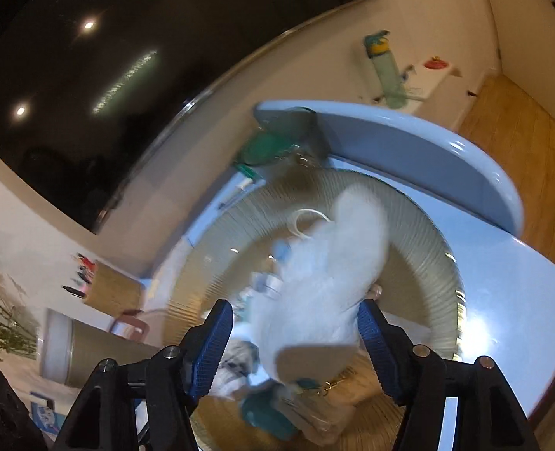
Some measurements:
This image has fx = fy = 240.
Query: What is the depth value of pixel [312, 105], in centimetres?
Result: about 30.3 cm
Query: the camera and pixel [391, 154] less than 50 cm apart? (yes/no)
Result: yes
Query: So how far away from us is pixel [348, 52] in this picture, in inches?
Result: about 20.4 in
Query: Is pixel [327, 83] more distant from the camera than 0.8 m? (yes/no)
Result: no
